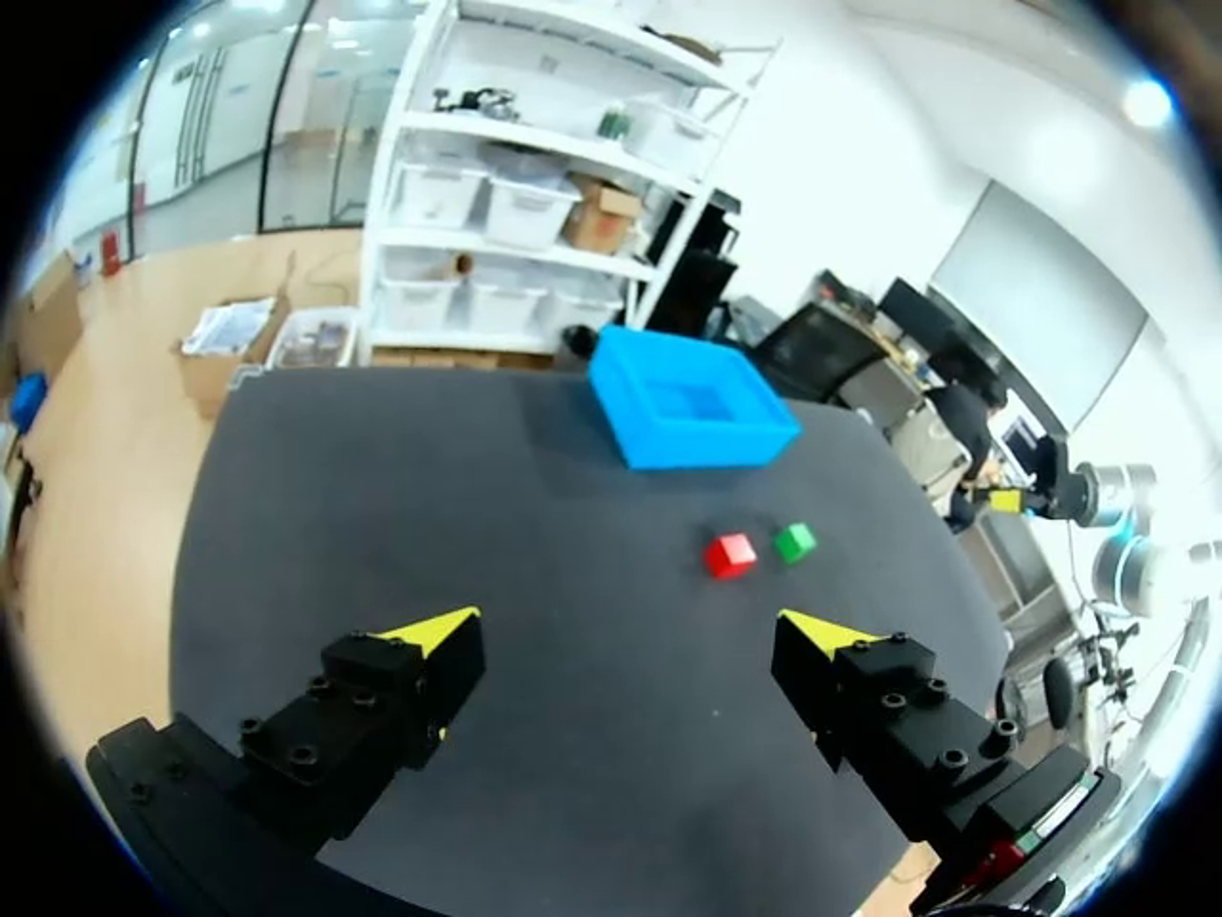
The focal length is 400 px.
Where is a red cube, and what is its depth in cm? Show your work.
Location: (732, 554)
Edge pixels: (707, 567), (752, 544)
Span in the image = √((752 - 707)² + (567 - 544)²) = 51 px
True span ≈ 4.6 cm
Depth = focal length × true span / span in the image = 400 × 4.6 / 51 = 36.1 cm
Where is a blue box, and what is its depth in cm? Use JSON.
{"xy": [684, 402], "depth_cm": 53.8}
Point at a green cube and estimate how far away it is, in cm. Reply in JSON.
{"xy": [795, 543], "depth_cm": 39.8}
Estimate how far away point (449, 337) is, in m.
1.360
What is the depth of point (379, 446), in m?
0.296
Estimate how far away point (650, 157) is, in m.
1.095
